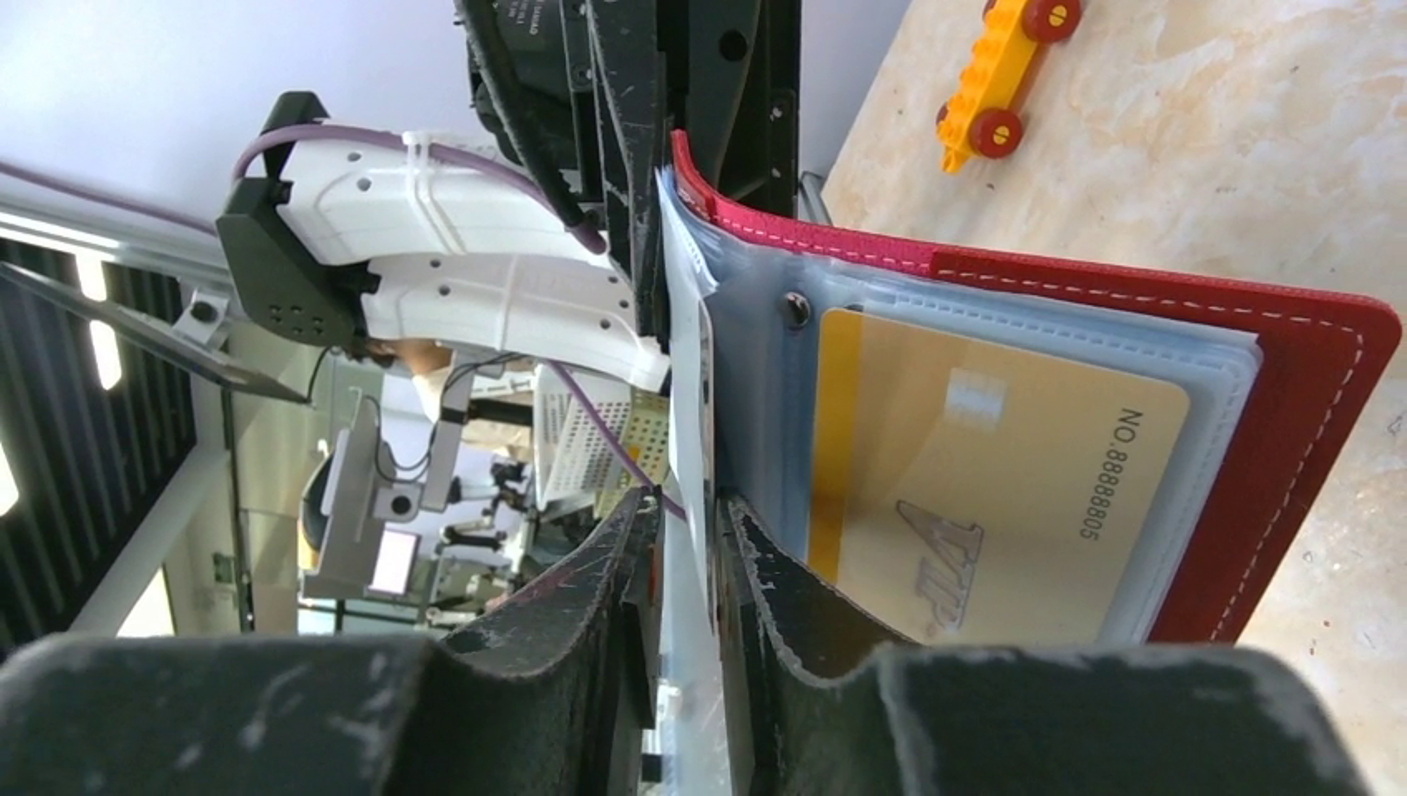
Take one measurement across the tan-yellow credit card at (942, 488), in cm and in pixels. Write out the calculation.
True span ≈ 6.1 cm
Endpoints: (813, 460), (1138, 532)
Apparent span = √((1138 − 813)² + (532 − 460)²) = 333 px
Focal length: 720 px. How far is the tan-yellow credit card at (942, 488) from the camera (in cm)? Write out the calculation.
Distance = focal length × true span ÷ apparent span = 720 × 6.1 ÷ 333 = 13.2 cm
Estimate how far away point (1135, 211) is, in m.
0.319
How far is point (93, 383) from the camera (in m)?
3.401
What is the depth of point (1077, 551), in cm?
13.3
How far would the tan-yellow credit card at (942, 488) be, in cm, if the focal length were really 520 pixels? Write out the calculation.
Distance = focal length × true span ÷ apparent span = 520 × 6.1 ÷ 333 = 9.5 cm
